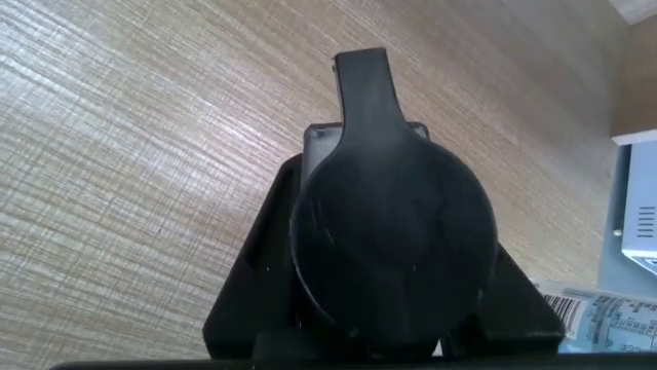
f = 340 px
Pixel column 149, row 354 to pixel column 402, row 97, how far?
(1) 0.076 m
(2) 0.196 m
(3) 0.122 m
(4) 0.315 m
(2) 0.196 m
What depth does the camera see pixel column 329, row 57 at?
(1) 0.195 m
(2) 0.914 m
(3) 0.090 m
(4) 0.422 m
(1) 0.195 m
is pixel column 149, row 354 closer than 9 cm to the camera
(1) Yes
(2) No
(2) No
